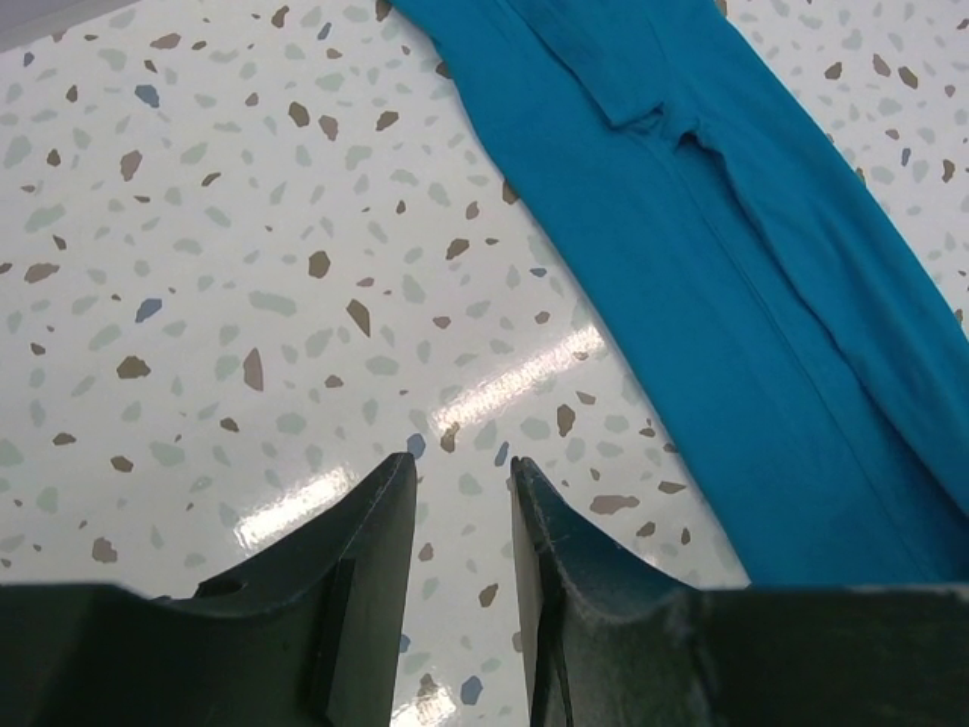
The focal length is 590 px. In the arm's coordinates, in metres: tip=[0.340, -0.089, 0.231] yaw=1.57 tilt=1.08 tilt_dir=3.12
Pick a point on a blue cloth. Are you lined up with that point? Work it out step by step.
Blue cloth: pixel (795, 349)
Where the gripper would land, going straight down: (460, 491)
Gap right in the image ≈ 0.226 m
Gap up in the image ≈ 0.094 m
Image right, in the arm's axes = (cos(yaw), sin(yaw)) = (cos(1.57), sin(1.57)) = (0.001, 1.000)
Image up, in the arm's axes = (-sin(yaw), cos(yaw)) = (-1.000, 0.001)
Move = gap right × image right + gap up × image up = 0.226 × (0.001, 1.000) + 0.094 × (-1.000, 0.001) = (-0.094, 0.226) m
Goal = tip + move = (0.340, -0.089) + (-0.094, 0.226) = (0.246, 0.137) m
Distance to move = √((-0.094)² + 0.226²) = 0.245 m
Lined up (within 0.02 m)? 0.245 ≥ 0.02, so no
